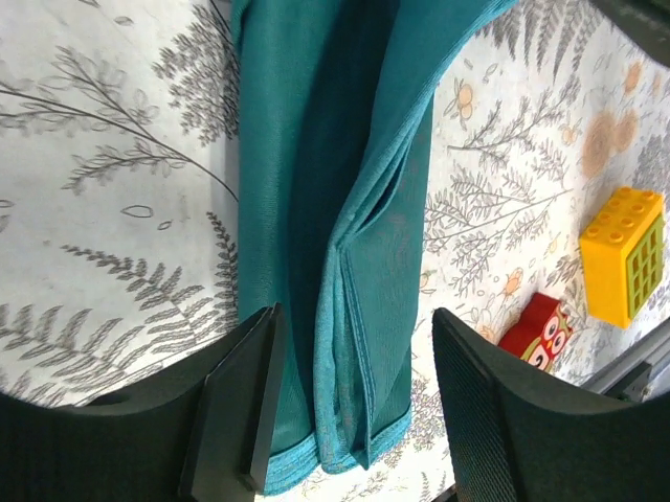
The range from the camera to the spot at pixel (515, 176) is 0.26 m.
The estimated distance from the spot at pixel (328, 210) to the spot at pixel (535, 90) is 0.15 m.
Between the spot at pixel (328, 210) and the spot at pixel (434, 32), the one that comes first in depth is the spot at pixel (434, 32).
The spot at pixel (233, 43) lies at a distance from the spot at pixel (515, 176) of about 0.18 m.
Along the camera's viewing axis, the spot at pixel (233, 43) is 0.15 m out.
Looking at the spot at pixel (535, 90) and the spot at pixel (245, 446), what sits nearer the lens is the spot at pixel (245, 446).
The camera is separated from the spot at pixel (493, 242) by 0.26 m.
